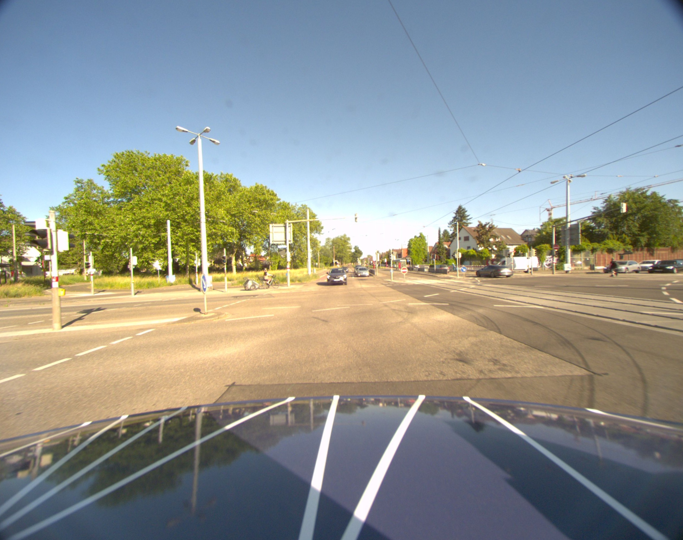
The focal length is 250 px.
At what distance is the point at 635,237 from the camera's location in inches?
1840

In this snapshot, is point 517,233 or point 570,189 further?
point 517,233

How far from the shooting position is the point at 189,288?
25674 millimetres

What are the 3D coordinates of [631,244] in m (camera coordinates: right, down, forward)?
(56.16, -4.96, 50.32)

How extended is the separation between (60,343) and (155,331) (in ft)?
6.20

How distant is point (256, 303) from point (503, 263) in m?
40.0

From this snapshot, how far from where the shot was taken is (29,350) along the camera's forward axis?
18.3 feet

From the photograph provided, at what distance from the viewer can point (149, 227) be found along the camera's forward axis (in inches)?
1372

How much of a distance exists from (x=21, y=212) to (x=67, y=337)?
58.4 m

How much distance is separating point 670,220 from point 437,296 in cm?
6242

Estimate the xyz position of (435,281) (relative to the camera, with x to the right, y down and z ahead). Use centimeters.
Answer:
(914, 115, 2492)

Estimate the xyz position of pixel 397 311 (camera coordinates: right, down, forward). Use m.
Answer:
(2.02, 1.53, 9.29)

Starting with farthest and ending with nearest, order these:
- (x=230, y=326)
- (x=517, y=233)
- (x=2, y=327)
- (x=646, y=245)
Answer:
1. (x=517, y=233)
2. (x=646, y=245)
3. (x=2, y=327)
4. (x=230, y=326)

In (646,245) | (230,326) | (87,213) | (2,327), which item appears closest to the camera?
(230,326)

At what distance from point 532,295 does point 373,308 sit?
8.63 meters

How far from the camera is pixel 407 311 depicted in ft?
30.7

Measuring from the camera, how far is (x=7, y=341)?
6325 millimetres

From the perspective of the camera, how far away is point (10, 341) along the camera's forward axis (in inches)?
250

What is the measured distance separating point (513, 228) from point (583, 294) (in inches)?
2983

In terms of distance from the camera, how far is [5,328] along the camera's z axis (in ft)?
26.4

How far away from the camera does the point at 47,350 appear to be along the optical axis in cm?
559

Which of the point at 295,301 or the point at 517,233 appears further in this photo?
the point at 517,233
